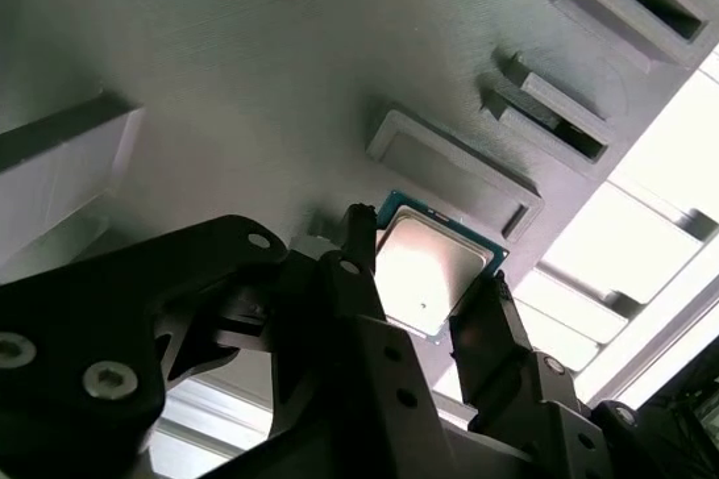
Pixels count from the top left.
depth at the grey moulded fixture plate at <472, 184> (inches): 6.5
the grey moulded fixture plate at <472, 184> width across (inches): 0.8
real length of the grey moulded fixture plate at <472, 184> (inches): 2.3
